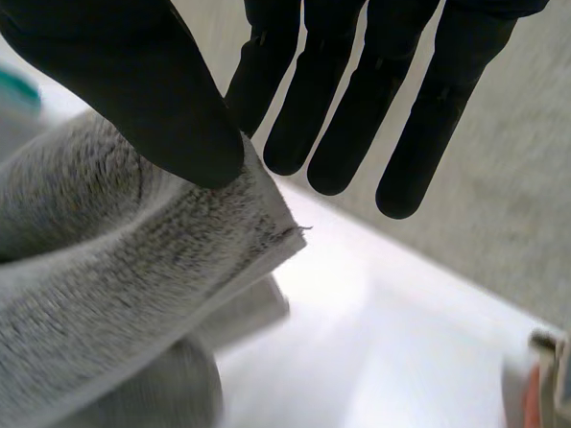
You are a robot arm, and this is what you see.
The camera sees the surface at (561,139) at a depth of 54.9cm.
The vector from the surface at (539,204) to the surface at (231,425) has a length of 55.1cm.
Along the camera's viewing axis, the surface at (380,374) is 39.9cm out.
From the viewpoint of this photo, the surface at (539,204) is 58.4cm away.
